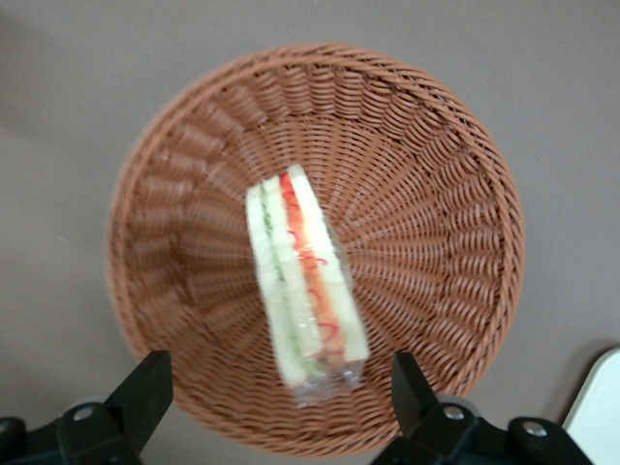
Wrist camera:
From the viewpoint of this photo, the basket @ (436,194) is 0.30 m away.
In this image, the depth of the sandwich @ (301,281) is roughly 0.21 m.
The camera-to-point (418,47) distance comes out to 0.30 m.
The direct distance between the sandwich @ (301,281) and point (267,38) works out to 0.20 m.
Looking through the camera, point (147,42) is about 0.30 m away.
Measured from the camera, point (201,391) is 0.28 m away.
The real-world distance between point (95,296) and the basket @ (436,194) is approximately 0.30 m.
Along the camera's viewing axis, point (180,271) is 0.30 m out.
